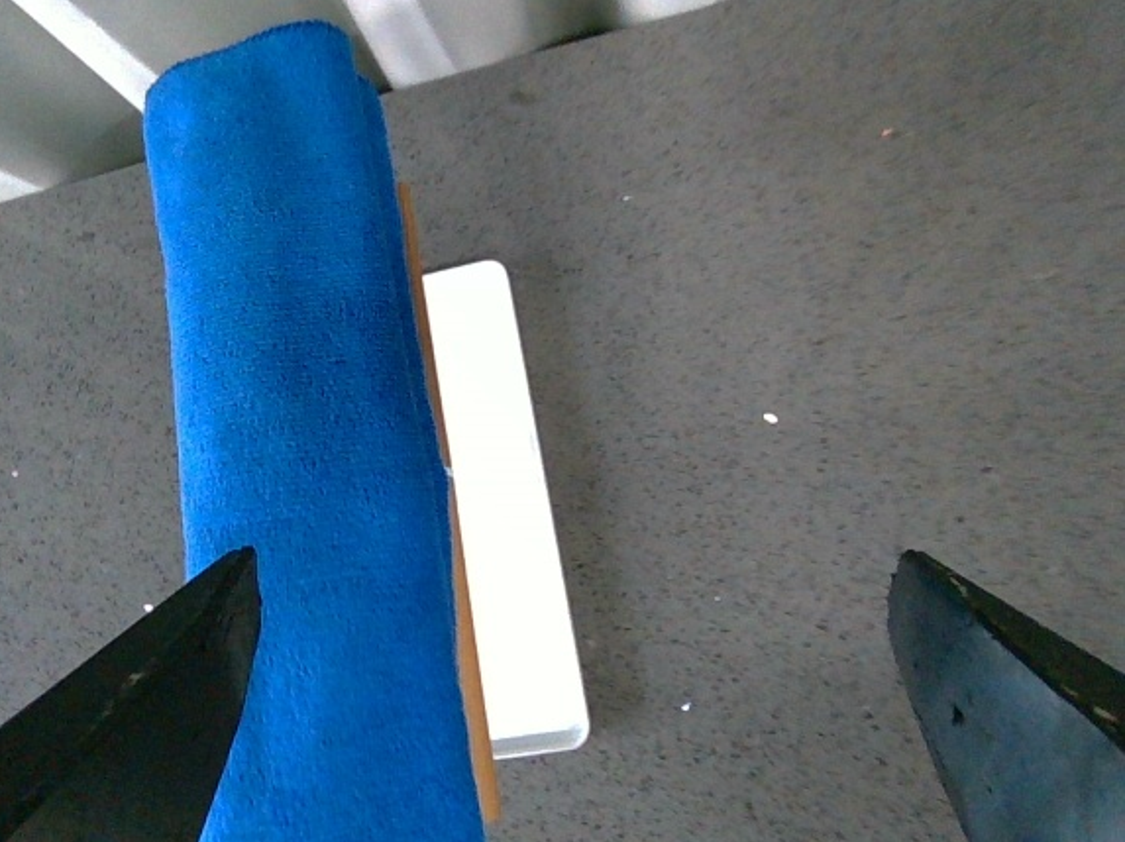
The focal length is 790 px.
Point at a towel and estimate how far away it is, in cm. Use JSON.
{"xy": [291, 464], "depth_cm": 24.3}
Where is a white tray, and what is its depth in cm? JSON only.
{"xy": [509, 505], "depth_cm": 39.0}
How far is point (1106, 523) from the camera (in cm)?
34.1
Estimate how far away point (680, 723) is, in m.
0.355
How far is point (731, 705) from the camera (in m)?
0.352
